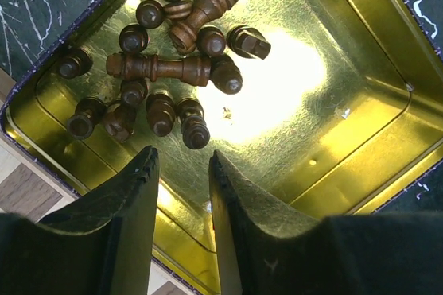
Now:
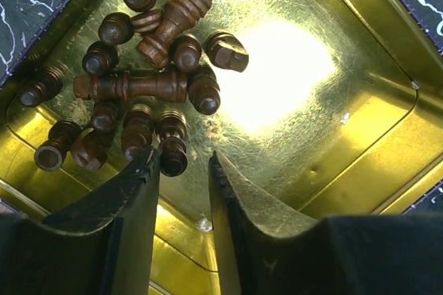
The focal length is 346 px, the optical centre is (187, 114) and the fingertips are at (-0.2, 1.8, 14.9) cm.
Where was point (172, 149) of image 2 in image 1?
[196, 124]
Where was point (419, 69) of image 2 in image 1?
[414, 72]
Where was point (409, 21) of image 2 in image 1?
[412, 24]
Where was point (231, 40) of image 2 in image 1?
[254, 31]
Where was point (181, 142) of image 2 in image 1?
[202, 120]
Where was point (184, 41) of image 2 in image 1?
[210, 30]
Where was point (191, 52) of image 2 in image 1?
[219, 39]
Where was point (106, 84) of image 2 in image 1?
[137, 64]
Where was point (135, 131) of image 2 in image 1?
[160, 109]
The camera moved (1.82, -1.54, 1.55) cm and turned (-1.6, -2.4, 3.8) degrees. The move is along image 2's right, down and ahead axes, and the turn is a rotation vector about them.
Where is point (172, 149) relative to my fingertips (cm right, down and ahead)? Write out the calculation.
Same point in image 1: (196, 124)
Lens distortion: small
Corrected for the turn = (196, 124) rotated by (1.6, 2.4, -3.8) degrees = (211, 113)
Parallax in x = 211 - 172 = 39 px
Pixels from centre = 211 - 187 = 24 px
Depth = (focal length × move right - pixels from centre × move ahead) / parallax = (346 × 1.82 - 24 × 1.55) / 39 = (629.72 - 37.2) / 39 = 592.52 / 39 = 15.2 cm
Right of the camera = (x - centre x) × depth / focal length = (172 - 187) × 15.2 / 346 = -0.7 cm
Down from the camera = (y - centre y) × depth / focal length = (149 - 114) × 15.2 / 346 = 1.5 cm
Offset = (right, down, depth) - fingertips = (-0.7, 1.5, 15.2) - (-0.2, 1.8, 14.9) = (-0.5, -0.3, 0.3) cm
Between the fingers? yes
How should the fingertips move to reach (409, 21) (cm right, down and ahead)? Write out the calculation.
Same point in image 1: (412, 24)
Lens distortion: small
Corrected for the turn = (412, 24) rotated by (1.6, 2.4, -3.8) degrees = (428, -5)
Parallax in y = -5 - 21 = -26 px
Pixels from centre = -5 - 114 = -119 px
Depth = (focal length × move down - pixels from centre × move ahead) / parallax = (346 × (-1.54) - (-119) × 1.55) / (-26) = (-532.84 - (-184.45)) / (-26) = -348.39 / (-26) = 13.4 cm
Right of the camera = (x - centre x) × depth / focal length = (409 - 187) × 13.4 / 346 = 8.6 cm
Down from the camera = (y - centre y) × depth / focal length = (21 - 114) × 13.4 / 346 = -3.6 cm
Offset = (right, down, depth) - fingertips = (8.6, -3.6, 13.4) - (-0.2, 1.8, 14.9) = (8.8, -5.4, -1.5) cm
Between the fingers? no
